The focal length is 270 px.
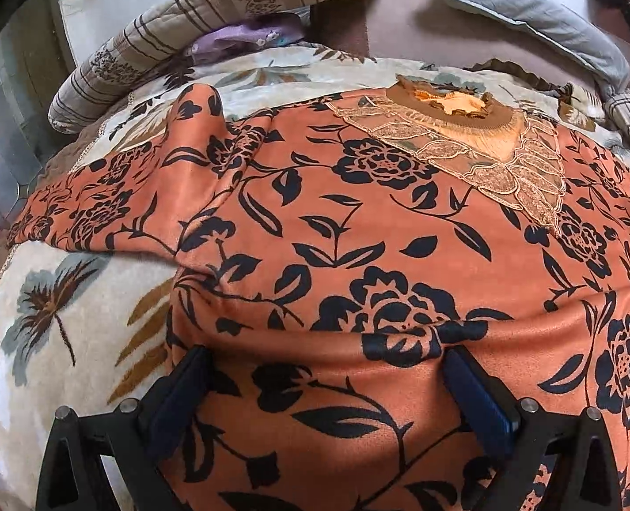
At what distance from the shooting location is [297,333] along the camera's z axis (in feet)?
0.32

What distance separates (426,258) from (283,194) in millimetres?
92

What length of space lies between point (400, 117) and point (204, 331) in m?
0.24

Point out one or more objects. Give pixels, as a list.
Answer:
- leaf-print bedspread (71, 319)
- striped bolster (173, 41)
- grey pillow (526, 6)

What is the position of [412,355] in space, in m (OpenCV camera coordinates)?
(0.036, 0.037, 0.092)

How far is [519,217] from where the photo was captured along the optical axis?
0.481ft

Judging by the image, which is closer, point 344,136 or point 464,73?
point 344,136

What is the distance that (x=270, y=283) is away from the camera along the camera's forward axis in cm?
12.3

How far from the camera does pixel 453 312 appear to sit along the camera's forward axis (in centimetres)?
11.0

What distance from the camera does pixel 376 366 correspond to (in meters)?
0.09

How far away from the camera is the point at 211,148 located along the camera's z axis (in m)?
0.17

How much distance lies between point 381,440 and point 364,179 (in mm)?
148

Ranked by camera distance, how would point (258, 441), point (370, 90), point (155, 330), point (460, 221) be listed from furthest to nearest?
point (370, 90)
point (460, 221)
point (155, 330)
point (258, 441)

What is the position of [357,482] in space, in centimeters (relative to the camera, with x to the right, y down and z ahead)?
(1.4, 7.7, 6.8)

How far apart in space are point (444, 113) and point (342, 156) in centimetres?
14.2

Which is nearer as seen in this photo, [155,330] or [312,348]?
[312,348]

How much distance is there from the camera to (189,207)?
14.1 centimetres

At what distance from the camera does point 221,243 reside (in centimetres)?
13.2
